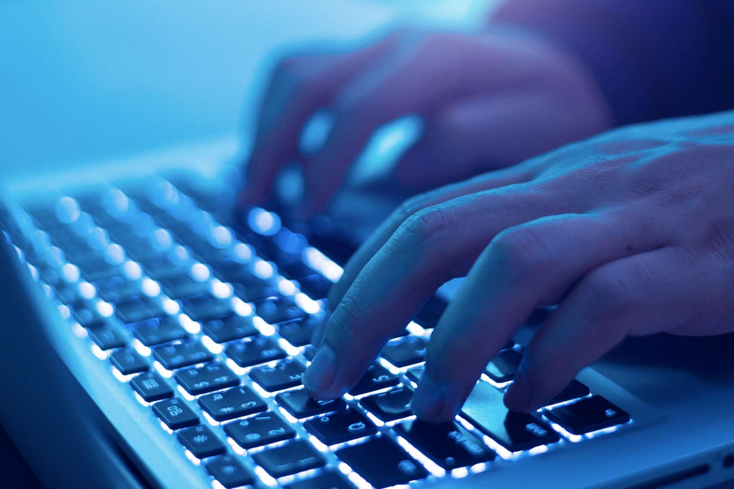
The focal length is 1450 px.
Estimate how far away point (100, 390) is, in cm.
40.4
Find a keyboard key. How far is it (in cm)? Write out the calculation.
Location: (446, 443)
Opposite edges: (397, 427), (492, 458)
Span in the image = √((492 - 397)² + (458 - 427)²) = 100 px
Actual span ≈ 2.5 cm
Depth = focal length · actual span / span in the image = 1450 · 2.5 / 100 = 36.2 cm
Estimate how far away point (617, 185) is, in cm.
41.6
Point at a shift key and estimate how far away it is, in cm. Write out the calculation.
Location: (505, 420)
Opposite edges: (466, 399), (555, 442)
Span in the image = √((555 - 466)² + (442 - 399)²) = 99 px
Actual span ≈ 2.6 cm
Depth = focal length · actual span / span in the image = 1450 · 2.6 / 99 = 38.1 cm
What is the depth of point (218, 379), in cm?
41.0
